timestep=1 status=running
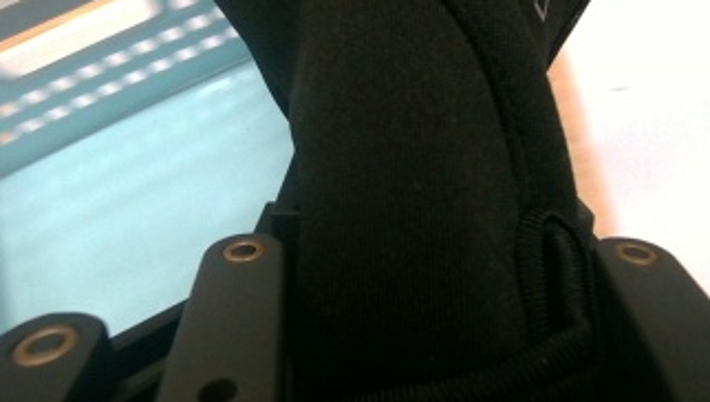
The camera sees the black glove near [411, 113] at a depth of 73mm.
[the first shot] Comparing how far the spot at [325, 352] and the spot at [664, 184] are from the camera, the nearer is the spot at [325, 352].
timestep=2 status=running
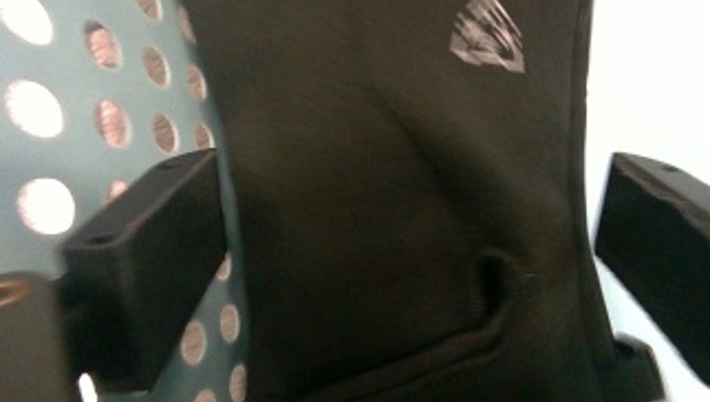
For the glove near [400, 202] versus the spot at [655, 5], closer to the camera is the glove near [400, 202].
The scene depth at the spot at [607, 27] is 117mm.
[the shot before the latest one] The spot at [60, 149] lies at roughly 278mm from the camera.
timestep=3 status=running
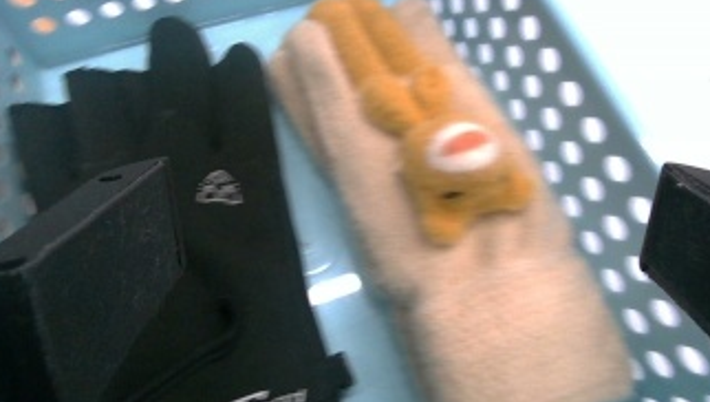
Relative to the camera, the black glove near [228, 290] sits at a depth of 163mm.
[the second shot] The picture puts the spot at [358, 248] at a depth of 94mm.
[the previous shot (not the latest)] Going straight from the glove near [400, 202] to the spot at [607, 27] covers 75mm.
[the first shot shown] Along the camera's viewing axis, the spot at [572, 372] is 67mm out.
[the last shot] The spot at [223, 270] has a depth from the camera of 166mm.
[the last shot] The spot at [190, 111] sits 191mm from the camera.
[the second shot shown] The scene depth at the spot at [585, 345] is 94mm.
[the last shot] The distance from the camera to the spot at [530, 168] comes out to 169mm.
